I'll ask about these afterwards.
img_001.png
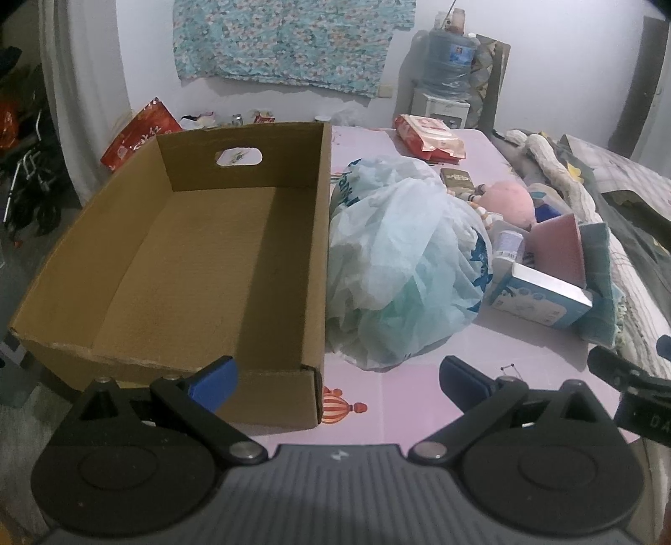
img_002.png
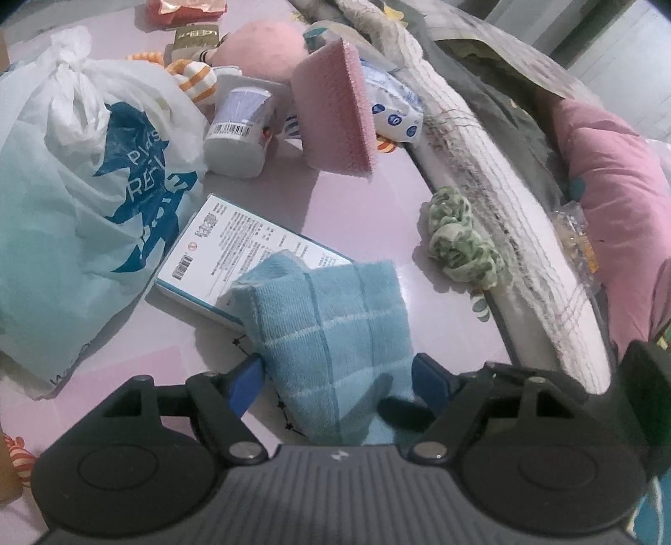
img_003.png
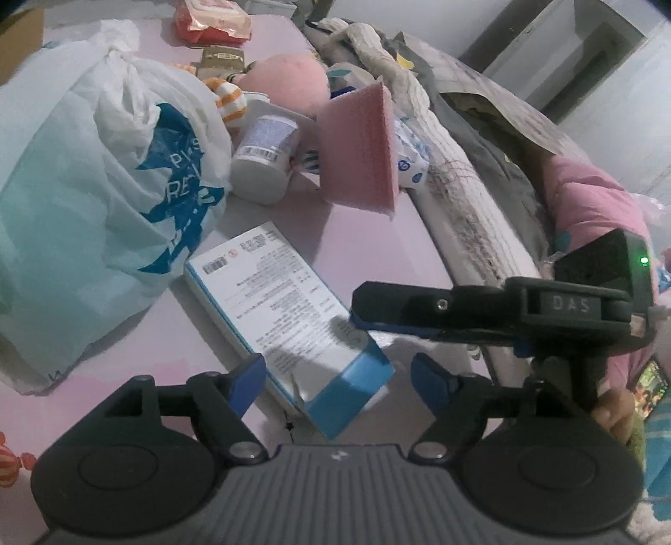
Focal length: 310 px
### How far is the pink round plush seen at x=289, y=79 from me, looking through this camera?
Roughly 229 mm.

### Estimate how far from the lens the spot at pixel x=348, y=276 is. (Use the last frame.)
223 mm.

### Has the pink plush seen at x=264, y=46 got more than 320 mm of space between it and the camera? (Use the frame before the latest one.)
Nope.

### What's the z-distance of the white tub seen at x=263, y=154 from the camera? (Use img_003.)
Depth: 188 mm.

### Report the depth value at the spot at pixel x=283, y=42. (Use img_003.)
Approximately 391 mm.

